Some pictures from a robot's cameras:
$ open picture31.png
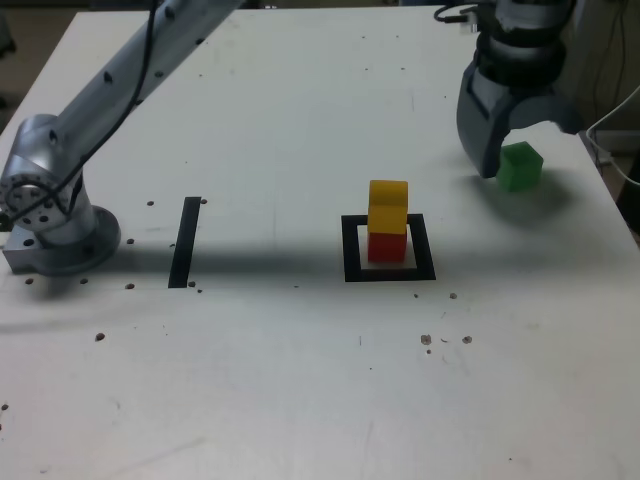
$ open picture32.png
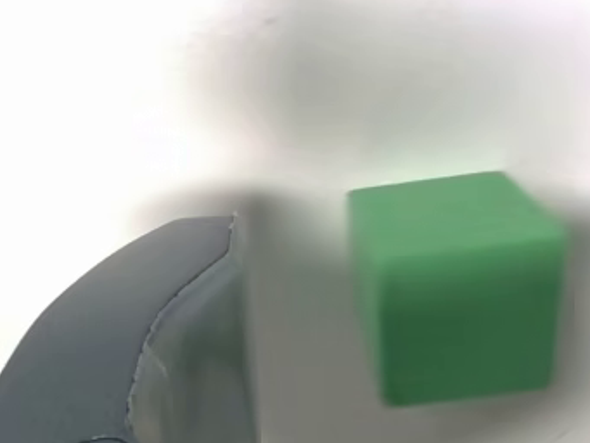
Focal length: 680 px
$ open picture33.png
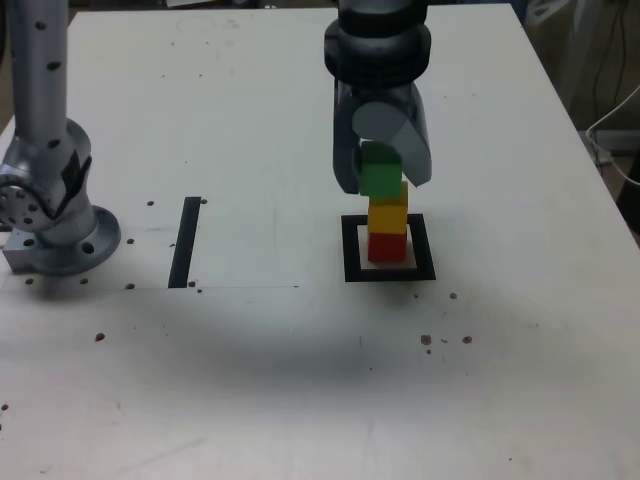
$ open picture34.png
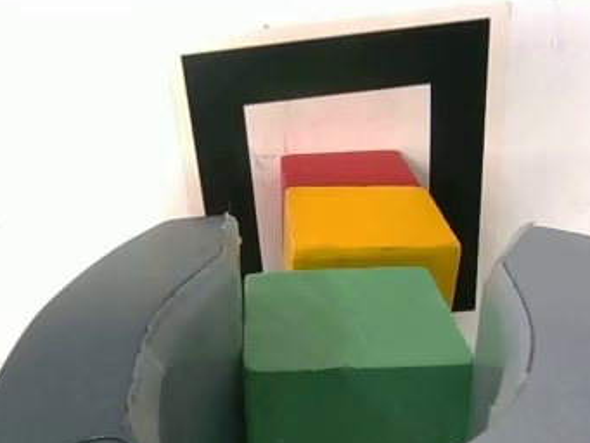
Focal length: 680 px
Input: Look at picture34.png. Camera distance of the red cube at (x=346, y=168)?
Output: Around 22.0 cm.
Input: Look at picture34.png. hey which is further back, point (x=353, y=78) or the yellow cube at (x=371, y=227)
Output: Point (x=353, y=78).
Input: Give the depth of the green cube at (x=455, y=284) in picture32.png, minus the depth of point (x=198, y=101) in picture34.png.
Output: -7.9 cm.
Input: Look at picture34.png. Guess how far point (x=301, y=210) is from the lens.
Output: Around 18.4 cm.
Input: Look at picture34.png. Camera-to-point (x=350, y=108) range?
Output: Around 22.9 cm.
